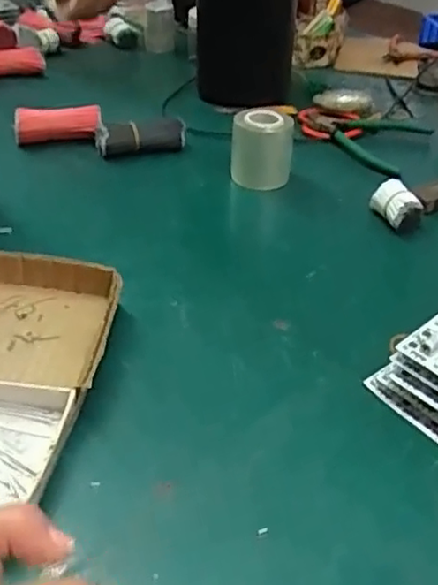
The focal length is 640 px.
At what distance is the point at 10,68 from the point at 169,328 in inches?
21.18

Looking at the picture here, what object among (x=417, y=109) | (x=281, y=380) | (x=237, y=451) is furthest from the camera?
(x=417, y=109)

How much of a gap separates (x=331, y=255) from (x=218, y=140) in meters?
0.23

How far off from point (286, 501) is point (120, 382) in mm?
137

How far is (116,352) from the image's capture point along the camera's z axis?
17.27 inches

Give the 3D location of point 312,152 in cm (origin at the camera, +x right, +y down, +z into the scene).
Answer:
(10.1, -15.2, 68.4)

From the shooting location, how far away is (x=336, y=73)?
0.88 m

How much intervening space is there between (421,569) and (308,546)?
0.06 metres

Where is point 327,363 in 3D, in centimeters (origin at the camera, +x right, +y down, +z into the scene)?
(7.3, 4.8, 43.0)

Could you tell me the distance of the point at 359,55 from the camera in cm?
90.9

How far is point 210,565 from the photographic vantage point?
0.32 meters

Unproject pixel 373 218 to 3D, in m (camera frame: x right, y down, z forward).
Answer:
(0.144, -0.069, 0.586)

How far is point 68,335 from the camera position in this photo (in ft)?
1.42

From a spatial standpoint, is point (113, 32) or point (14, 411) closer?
point (14, 411)

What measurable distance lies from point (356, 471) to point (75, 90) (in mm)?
614

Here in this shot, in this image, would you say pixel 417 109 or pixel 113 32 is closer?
pixel 417 109

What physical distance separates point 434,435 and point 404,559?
0.290ft

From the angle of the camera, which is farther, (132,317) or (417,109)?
(417,109)

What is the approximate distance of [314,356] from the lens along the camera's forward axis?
43.5 centimetres

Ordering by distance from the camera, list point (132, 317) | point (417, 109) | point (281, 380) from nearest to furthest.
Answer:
point (281, 380) < point (132, 317) < point (417, 109)

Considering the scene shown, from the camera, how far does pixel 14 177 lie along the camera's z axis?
0.65 m

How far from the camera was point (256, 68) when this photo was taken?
0.76 meters

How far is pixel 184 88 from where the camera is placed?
820mm
